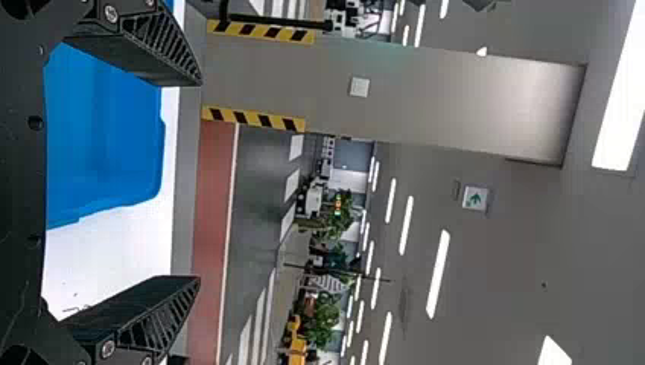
What is the range offset of the point at (239, 183) behind the point at (373, 116)? In cm, please. Leave out the unit.
144

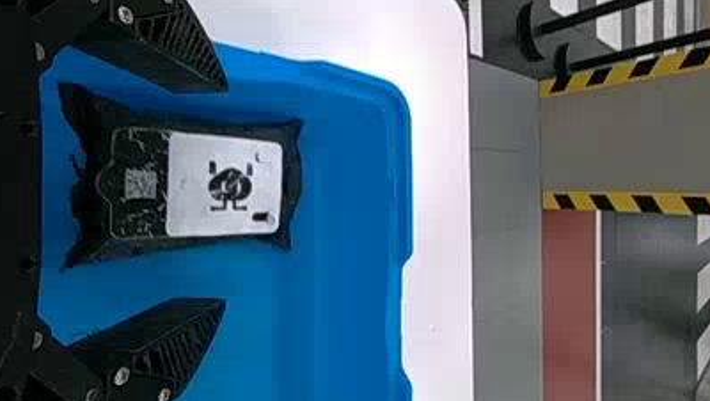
What is the range offset of the point at (570, 174) behind the point at (93, 284)? In cm, please. Leave out the unit.
181

